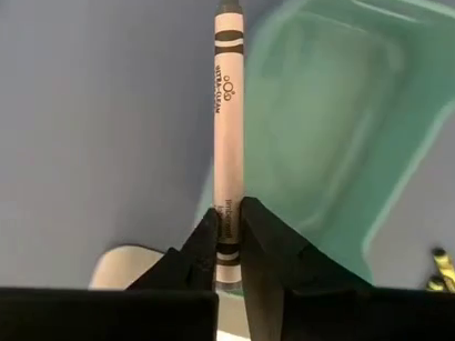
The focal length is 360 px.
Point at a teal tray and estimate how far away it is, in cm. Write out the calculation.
Position in the image: (370, 59)
Edges: (258, 26), (425, 151)
Span in the image = √((425 - 258)² + (151 - 26)²) = 209 px
Actual span ≈ 10.4 cm
Depth = focal length × actual span / span in the image = 360 × 10.4 / 209 = 17.9 cm
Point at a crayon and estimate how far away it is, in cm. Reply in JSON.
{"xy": [234, 173], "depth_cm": 10.2}
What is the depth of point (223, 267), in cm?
9.2
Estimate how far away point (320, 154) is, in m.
0.217
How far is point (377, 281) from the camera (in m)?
0.266
